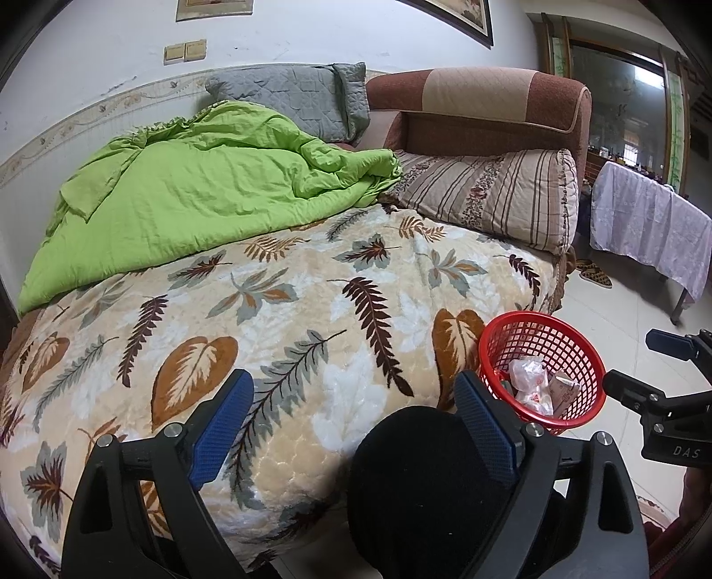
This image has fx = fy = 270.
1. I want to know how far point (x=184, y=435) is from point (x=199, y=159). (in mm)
869 mm
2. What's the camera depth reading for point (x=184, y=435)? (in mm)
66 mm
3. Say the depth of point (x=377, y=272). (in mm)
487 mm
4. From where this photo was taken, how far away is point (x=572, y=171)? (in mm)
488 mm
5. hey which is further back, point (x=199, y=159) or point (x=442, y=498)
point (x=199, y=159)
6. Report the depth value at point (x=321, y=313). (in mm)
390 mm
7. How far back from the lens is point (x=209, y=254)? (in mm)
580 mm
